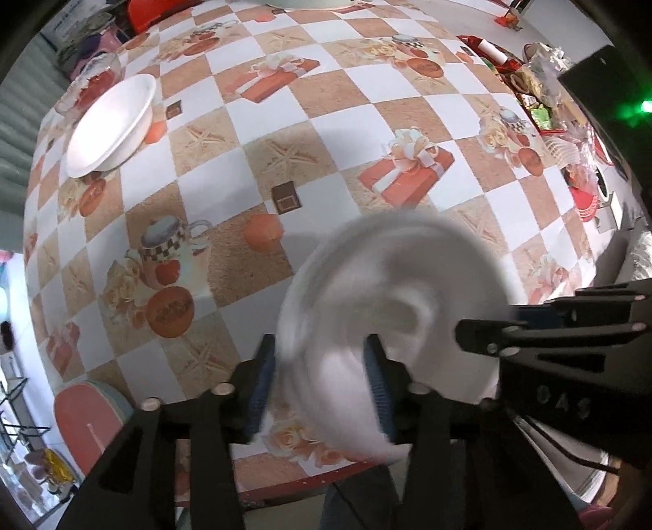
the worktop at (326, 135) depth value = 20 centimeters
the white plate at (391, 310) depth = 16 centimeters
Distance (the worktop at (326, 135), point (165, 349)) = 24 centimeters
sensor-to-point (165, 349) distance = 18 centimeters
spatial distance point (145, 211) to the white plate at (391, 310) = 23 centimeters
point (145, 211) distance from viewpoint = 19 centimeters
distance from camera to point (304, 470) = 18 centimeters
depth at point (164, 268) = 18 centimeters
